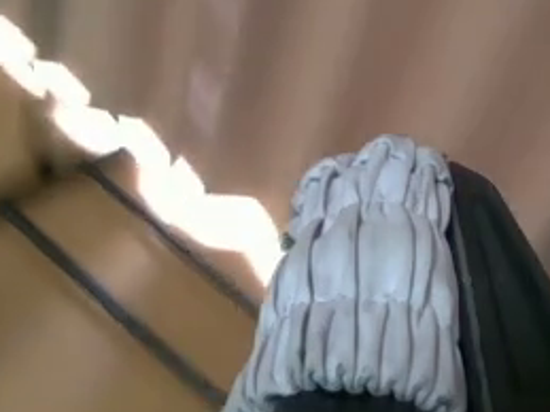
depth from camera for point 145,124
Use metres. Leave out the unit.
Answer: 1.22
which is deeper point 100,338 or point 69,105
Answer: point 69,105
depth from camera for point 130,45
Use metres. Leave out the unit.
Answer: 1.14
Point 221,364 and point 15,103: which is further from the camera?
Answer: point 15,103
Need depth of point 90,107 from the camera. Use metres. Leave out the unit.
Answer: 1.28
